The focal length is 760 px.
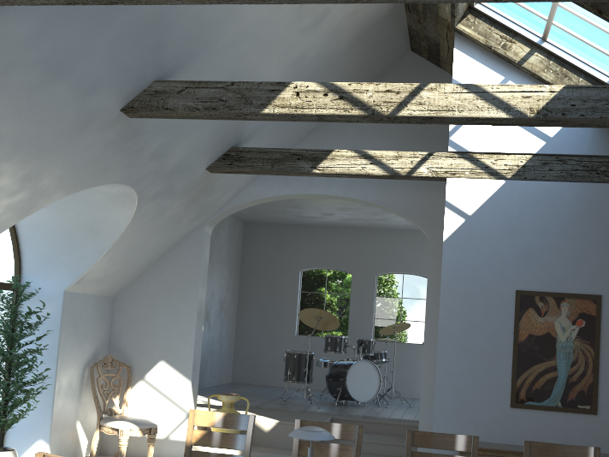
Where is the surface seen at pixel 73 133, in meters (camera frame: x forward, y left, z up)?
(5.46, 1.64, 0.67)

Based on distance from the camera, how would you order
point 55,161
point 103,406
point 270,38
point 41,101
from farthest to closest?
point 103,406
point 270,38
point 55,161
point 41,101

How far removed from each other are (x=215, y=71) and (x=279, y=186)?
2754mm

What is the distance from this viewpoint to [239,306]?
1388 cm

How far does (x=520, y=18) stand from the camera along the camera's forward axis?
6.83 m

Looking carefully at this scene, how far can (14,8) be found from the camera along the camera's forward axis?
13.4 feet

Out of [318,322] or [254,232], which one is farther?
[254,232]

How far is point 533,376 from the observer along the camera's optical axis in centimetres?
665

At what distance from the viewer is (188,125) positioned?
6.52 m

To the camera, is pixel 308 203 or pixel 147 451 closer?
pixel 147 451

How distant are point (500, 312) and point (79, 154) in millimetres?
3844

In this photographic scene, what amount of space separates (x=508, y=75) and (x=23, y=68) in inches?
173

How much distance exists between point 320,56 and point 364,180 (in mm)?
1792

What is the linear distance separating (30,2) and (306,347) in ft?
34.1

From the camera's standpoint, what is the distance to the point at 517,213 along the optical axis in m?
6.88

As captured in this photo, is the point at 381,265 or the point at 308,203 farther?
the point at 381,265

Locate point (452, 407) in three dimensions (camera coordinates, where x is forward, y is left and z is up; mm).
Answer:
(6750, -1329, -1614)

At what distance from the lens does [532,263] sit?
6.79 meters

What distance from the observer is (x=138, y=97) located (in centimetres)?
559

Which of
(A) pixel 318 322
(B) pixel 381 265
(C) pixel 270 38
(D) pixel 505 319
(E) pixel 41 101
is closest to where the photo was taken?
(E) pixel 41 101

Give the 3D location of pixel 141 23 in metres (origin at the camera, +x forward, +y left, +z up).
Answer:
(4.93, 1.04, 1.31)

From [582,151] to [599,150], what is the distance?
0.15 meters

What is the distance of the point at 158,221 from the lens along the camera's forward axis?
25.7ft
